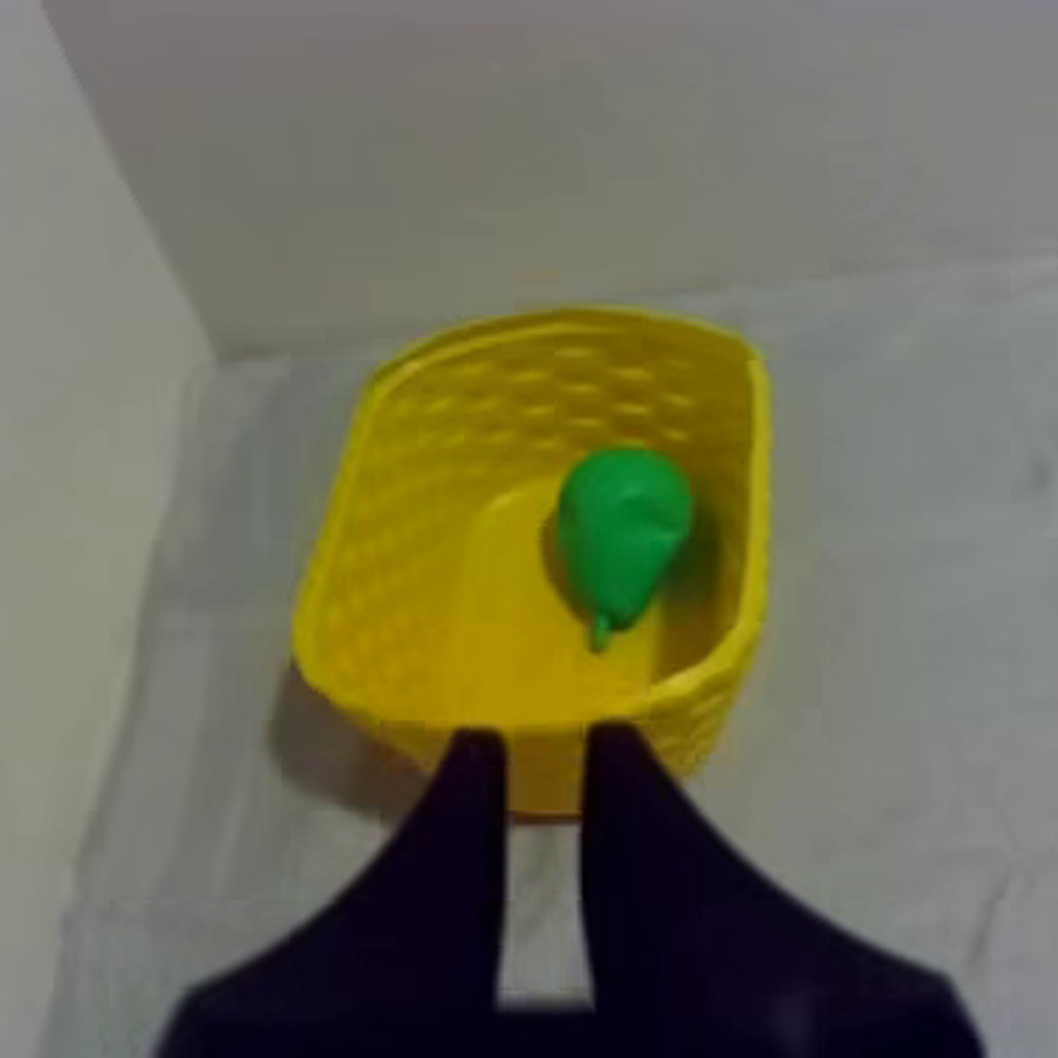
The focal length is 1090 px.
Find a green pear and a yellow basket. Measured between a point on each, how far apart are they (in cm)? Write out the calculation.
Green pear: pixel (620, 530), depth ≈ 53.3 cm
Yellow basket: pixel (412, 564), depth ≈ 55.3 cm
Difference in the image plane ≈ 10.5 cm
Depth difference = 55.3 − 53.3 = 2.0 cm
Total distance = √(difference in the image plane² + depth difference²) = √(10.5² + 2.0²) = 10.7 cm
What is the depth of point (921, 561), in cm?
53.3
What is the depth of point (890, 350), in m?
0.63
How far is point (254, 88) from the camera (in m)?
0.60
